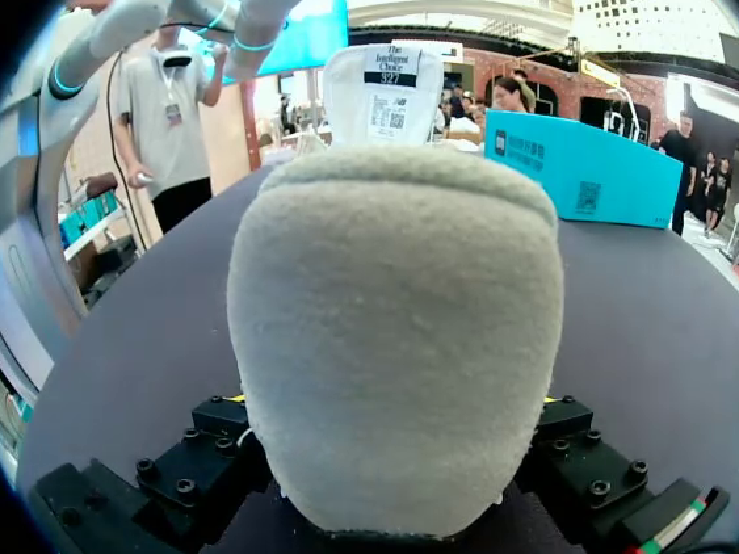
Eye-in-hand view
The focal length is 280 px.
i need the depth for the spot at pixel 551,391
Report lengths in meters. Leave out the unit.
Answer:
0.120
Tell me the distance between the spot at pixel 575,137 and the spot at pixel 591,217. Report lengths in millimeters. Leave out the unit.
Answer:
121
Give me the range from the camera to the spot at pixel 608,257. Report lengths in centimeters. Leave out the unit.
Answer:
22.3
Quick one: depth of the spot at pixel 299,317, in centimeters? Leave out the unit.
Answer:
4.5
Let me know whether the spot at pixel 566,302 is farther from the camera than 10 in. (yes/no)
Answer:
No
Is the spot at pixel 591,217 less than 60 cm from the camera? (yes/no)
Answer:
Yes
